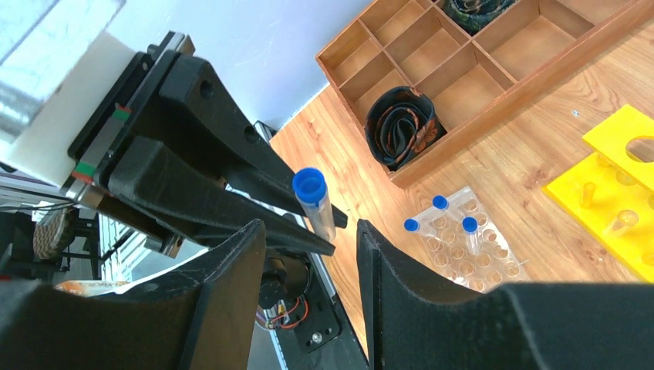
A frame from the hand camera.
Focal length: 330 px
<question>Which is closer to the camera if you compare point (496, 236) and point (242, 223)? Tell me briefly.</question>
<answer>Point (242, 223), by the look of it.</answer>
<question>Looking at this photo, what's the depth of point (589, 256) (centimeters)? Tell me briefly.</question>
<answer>The camera is 31.8 centimeters from point (589, 256).</answer>
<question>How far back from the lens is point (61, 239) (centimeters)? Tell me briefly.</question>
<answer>I'd estimate 165.0 centimeters.</answer>
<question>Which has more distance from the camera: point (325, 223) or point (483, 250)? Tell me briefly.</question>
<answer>Point (483, 250) is further away.</answer>
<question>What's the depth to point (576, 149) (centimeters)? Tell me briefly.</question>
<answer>The depth is 34.6 centimeters.</answer>
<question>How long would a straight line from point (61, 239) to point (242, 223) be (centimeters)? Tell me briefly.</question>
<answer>Best guess: 198.8 centimeters.</answer>
